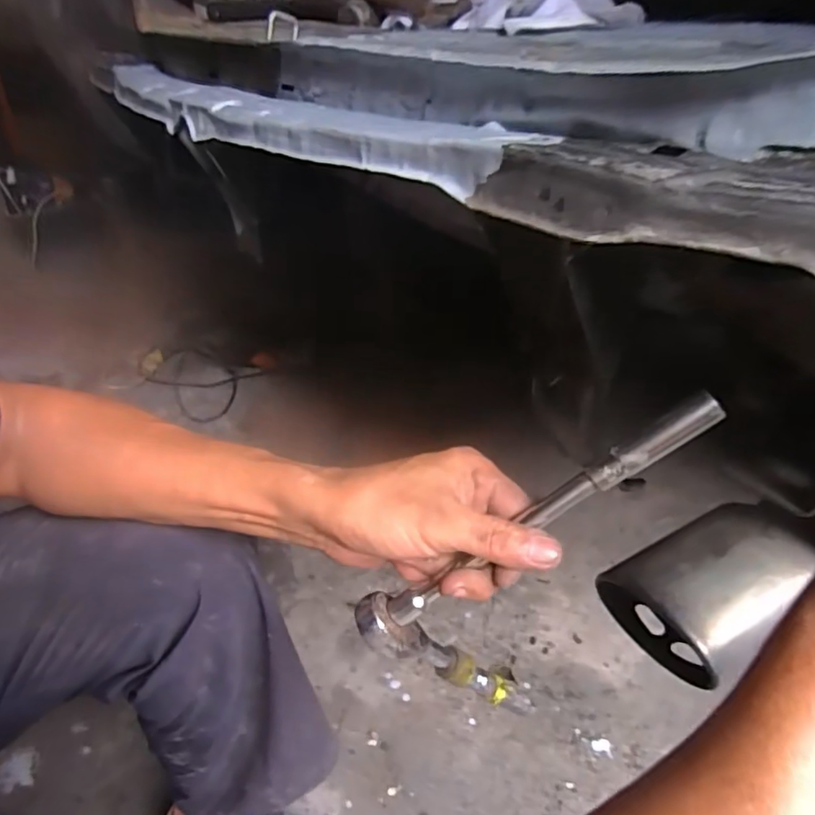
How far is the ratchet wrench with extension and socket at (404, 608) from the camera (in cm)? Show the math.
Edges: (359, 634), (724, 411)
True span ≈ 25.2 cm
Apparent span = sqrt((724 - 359)^2 + (634 - 411)^2) = 428 px
Focal length ≈ 560 px
Distance = focal length * true span / apparent span = 560 * 25.2 / 428 = 33.0 cm
